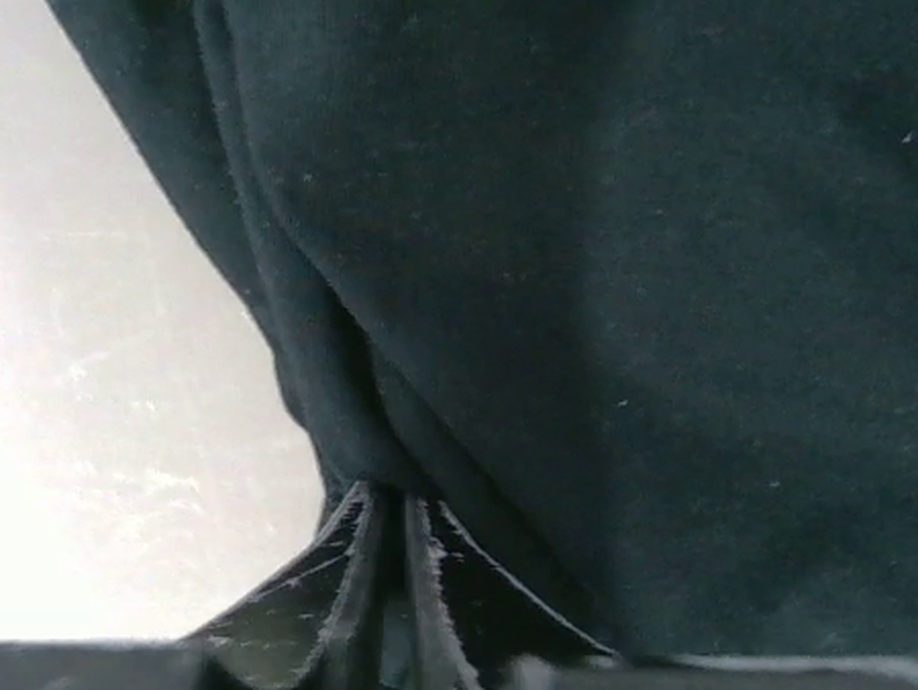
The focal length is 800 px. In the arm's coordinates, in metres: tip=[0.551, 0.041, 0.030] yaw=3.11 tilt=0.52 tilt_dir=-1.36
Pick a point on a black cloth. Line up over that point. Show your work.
Black cloth: at (621, 235)
Where the gripper would land: (396, 492)
Error right in the image ≈ 0.034 m
Error up in the image ≈ 0.051 m
Image right, in the arm's axes = (cos(yaw), sin(yaw)) = (cos(3.11), sin(3.11)) = (-1.000, 0.032)
Image up, in the arm's axes = (-sin(yaw), cos(yaw)) = (-0.032, -1.000)
Move = error right × image right + error up × image up = 0.034 × (-1.000, 0.032) + 0.051 × (-0.032, -1.000) = (-0.036, -0.050) m
Target = tip + move = (0.551, 0.041) + (-0.036, -0.050) = (0.515, -0.009) m
Length of the move = √((-0.036)² + (-0.050)²) = 0.062 m
Lined up before the move (within 0.02 m)? 0.062 ≥ 0.02, so no
